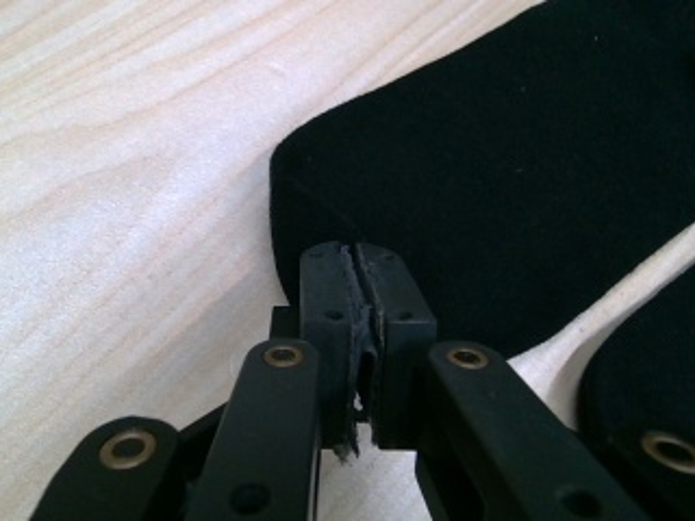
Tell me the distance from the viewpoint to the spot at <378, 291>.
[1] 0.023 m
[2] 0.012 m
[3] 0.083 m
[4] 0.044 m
[3]
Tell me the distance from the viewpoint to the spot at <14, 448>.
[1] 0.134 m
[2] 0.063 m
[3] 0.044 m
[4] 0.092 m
[4]
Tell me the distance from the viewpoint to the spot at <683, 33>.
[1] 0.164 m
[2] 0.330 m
[1]
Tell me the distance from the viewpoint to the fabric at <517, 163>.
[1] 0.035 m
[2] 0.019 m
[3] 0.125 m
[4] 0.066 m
[3]
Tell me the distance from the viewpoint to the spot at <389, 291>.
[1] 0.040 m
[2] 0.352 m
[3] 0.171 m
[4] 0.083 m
[4]
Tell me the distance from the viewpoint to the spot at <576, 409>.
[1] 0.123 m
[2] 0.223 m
[1]
